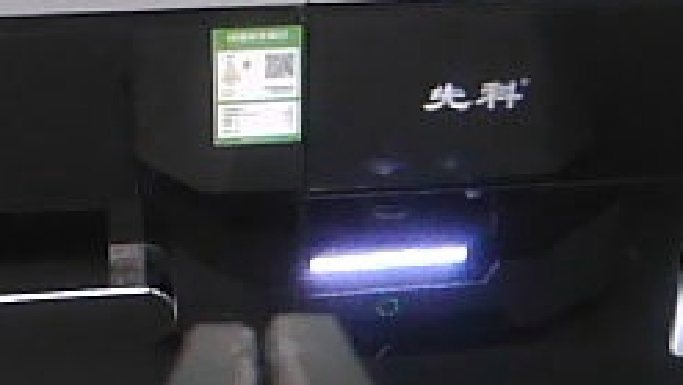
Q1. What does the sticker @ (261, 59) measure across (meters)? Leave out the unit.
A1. 0.04

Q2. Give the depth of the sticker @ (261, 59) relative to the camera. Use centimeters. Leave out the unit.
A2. 67

